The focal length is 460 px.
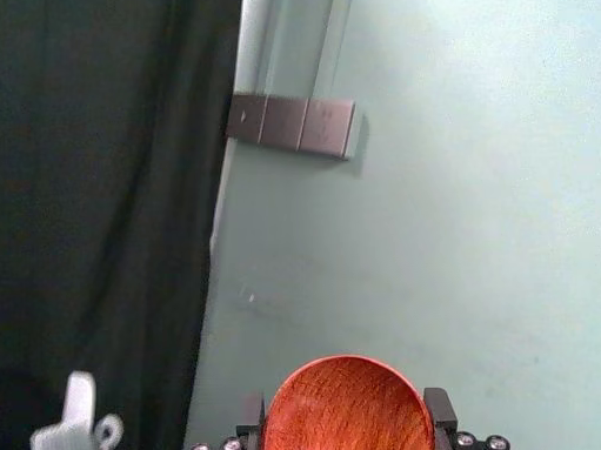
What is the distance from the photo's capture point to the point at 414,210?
0.712 metres

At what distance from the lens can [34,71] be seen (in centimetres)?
69.7

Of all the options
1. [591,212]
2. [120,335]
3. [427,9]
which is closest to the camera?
[591,212]

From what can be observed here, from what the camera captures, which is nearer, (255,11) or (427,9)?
(427,9)

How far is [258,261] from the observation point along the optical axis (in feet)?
2.869

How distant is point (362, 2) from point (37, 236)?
0.653 m

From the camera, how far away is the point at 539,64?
62.3 centimetres

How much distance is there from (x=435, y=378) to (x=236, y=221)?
461mm

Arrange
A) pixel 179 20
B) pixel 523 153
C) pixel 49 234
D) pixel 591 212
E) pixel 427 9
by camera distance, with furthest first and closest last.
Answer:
1. pixel 179 20
2. pixel 49 234
3. pixel 427 9
4. pixel 523 153
5. pixel 591 212

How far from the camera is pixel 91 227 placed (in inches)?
31.60

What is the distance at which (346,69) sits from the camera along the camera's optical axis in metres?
0.783

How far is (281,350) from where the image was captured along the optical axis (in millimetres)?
838

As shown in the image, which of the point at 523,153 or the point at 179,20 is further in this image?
the point at 179,20

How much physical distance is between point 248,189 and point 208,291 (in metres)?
0.225

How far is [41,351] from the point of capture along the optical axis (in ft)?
2.612

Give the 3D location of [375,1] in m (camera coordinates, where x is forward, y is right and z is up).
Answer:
(0.756, 0.123, 0.363)

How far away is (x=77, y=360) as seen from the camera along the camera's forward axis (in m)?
0.840

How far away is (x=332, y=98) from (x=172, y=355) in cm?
57.4

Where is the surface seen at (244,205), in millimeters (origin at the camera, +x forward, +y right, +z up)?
(897, -108, 38)

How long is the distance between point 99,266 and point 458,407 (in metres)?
0.641

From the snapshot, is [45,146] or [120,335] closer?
[45,146]

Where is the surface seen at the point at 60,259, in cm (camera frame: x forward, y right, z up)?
(78.2, -40.2, -5.8)

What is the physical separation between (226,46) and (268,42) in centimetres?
7.8
